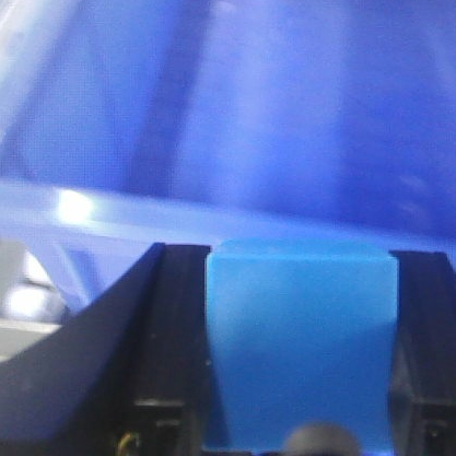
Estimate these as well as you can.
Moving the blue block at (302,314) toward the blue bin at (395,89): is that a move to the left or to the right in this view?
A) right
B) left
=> A
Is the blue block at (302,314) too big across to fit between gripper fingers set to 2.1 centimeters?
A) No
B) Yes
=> B
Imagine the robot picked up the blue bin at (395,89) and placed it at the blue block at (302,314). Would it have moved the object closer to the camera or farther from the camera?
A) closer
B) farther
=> A
